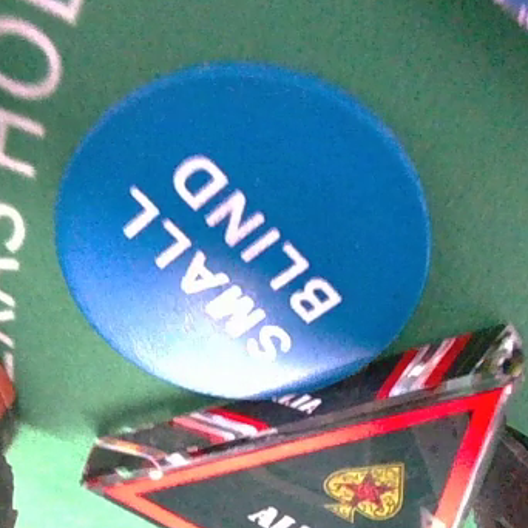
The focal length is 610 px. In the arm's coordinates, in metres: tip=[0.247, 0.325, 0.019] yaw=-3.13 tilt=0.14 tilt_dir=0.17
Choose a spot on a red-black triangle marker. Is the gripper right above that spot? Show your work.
Red-black triangle marker: pixel (332, 491)
Spot straight below the gripper: (240, 461)
Error right in the picture ~ 0.014 m
Error up in the picture ~ 0.002 m
Picture right, in the arm's axes = (cos(yaw), sin(yaw)) = (cos(-3.13), sin(-3.13)) = (-1.000, -0.012)
Picture up, in the arm's axes = (-sin(yaw), cos(yaw)) = (0.012, -1.000)
Move = error right * picture right + error up * picture up = 0.014 * (-1.000, -0.012) + 0.002 * (0.012, -1.000) = (-0.014, -0.002) m
Goal = tip + move = (0.247, 0.325) + (-0.014, -0.002) = (0.233, 0.323) m
Distance to move = sqrt((-0.014)**2 + (-0.002)**2) = 0.014 m
Lined up (within 0.02 m)? 0.014 < 0.02, so yes
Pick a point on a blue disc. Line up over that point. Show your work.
Blue disc: pixel (243, 227)
Spot straight below the gripper: (240, 461)
Error right in the picture ~ 0.001 m
Error up in the picture ~ 0.042 m
Picture right, in the arm's axes = (cos(yaw), sin(yaw)) = (cos(-3.13), sin(-3.13)) = (-1.000, -0.012)
Picture up, in the arm's axes = (-sin(yaw), cos(yaw)) = (0.012, -1.000)
Move = error right * picture right + error up * picture up = 0.001 * (-1.000, -0.012) + 0.042 * (0.012, -1.000) = (0.000, -0.042) m
Goal = tip + move = (0.247, 0.325) + (0.000, -0.042) = (0.247, 0.283) m
Distance to move = sqrt(0.000**2 + (-0.042)**2) = 0.042 m
Already lined up (within 0.02 m)? 0.042 >= 0.02, so no
